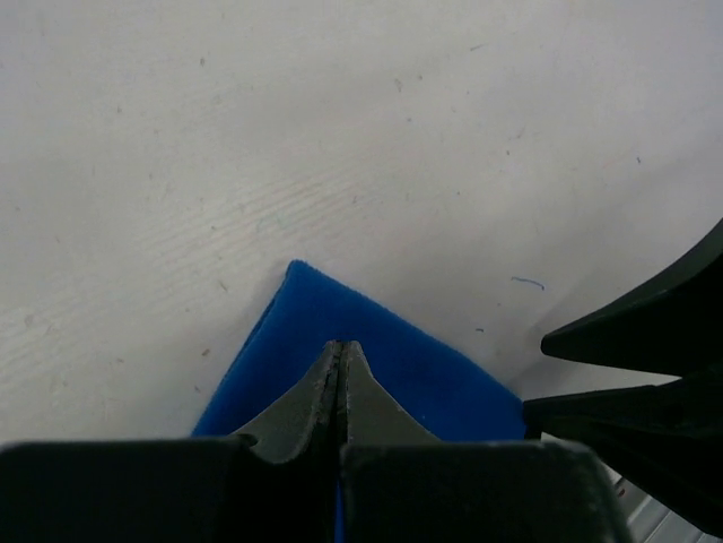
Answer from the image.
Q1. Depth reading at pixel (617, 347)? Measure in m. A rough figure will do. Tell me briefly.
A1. In camera coordinates, pixel (617, 347) has a depth of 0.20 m.

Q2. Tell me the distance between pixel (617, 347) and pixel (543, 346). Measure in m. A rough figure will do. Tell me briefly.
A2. The distance separating pixel (617, 347) and pixel (543, 346) is roughly 0.04 m.

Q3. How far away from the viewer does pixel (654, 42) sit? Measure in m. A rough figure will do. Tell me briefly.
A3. Relative to the camera, pixel (654, 42) sits at a depth of 0.33 m.

